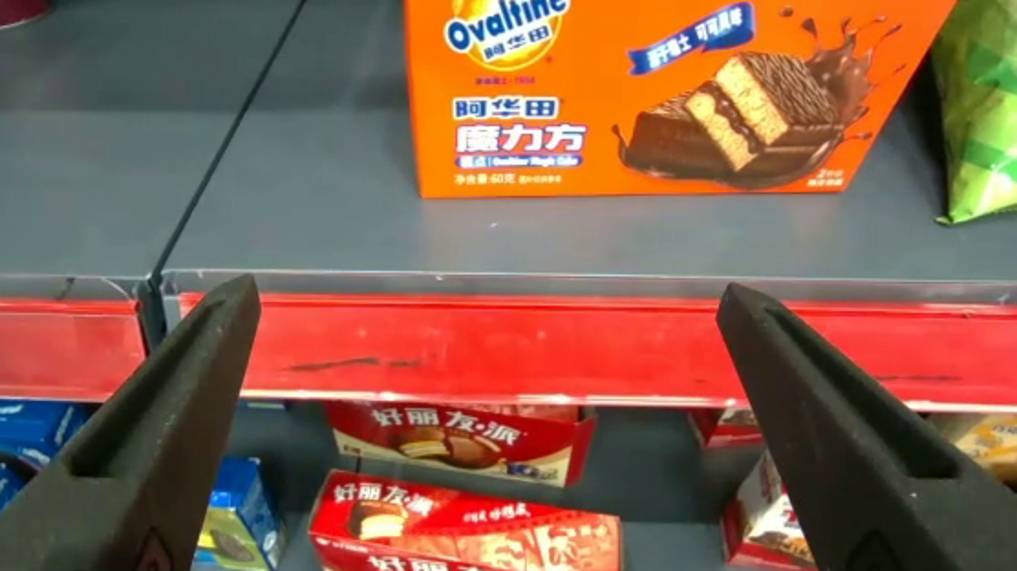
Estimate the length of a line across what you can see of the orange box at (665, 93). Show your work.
Physical size ≈ 17.6 cm
Edges: (410, 93), (900, 93)
Apparent size = 900 − 410 = 490 px
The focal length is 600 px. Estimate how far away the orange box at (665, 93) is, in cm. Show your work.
Depth = focal length × physical size ÷ apparent size = 600 × 17.6 ÷ 490 = 21.6 cm
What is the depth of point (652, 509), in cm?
58.8
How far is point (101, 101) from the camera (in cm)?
31.7
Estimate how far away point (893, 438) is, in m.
0.082
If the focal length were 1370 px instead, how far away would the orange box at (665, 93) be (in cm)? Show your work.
Depth = focal length × physical size ÷ apparent size = 1370 × 17.6 ÷ 490 = 49.2 cm
